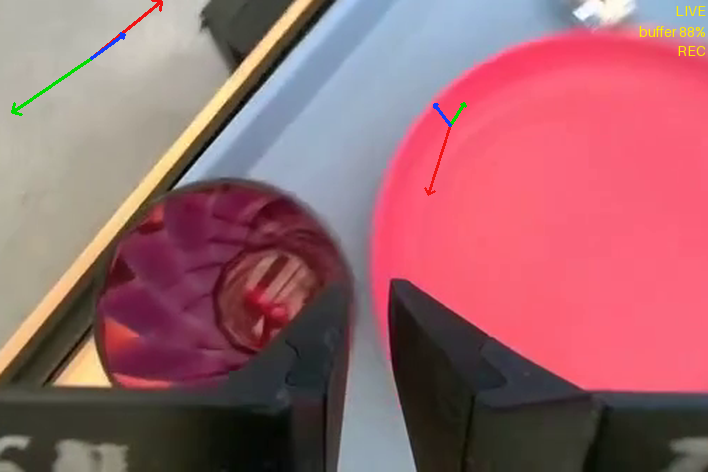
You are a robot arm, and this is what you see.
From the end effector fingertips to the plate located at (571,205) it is 17.9 cm.
